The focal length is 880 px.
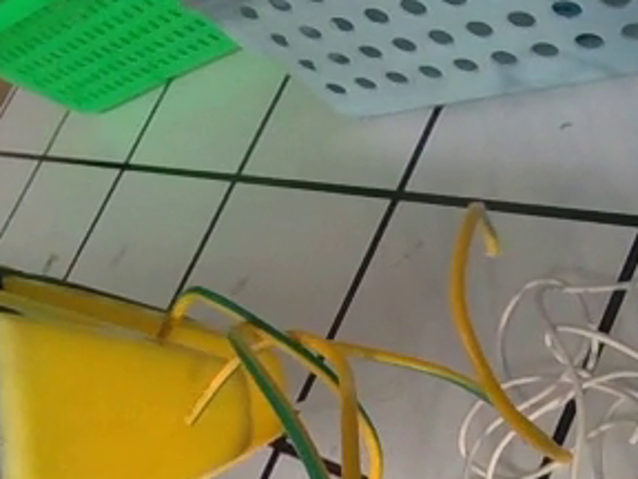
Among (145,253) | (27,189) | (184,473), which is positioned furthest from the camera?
(27,189)

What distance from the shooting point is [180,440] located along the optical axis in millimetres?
127

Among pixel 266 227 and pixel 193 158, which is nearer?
pixel 266 227

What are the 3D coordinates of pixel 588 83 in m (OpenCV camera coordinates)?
(0.088, -0.050, 0.292)

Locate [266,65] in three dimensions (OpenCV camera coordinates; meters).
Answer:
(-0.024, -0.081, 0.428)

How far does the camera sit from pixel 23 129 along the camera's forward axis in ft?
1.935

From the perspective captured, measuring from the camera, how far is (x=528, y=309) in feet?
0.860

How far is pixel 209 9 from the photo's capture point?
0.311m

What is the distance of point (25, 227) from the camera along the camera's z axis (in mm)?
518

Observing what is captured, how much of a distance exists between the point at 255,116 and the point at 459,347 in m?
0.182

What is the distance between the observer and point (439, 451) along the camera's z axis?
0.841 feet

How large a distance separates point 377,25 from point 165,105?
21.0 centimetres

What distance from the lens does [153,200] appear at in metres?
0.436

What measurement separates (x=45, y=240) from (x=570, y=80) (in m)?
0.314

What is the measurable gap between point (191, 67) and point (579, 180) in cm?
25.3

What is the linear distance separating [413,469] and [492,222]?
0.279 feet

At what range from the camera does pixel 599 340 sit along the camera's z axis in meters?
0.240

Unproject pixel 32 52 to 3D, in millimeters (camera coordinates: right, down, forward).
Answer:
(-141, -91, 448)

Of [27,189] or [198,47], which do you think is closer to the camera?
[198,47]

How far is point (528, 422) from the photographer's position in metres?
0.233

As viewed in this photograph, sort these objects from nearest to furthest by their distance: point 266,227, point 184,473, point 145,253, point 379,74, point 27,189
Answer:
point 184,473 → point 379,74 → point 266,227 → point 145,253 → point 27,189

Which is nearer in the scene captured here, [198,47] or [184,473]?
[184,473]
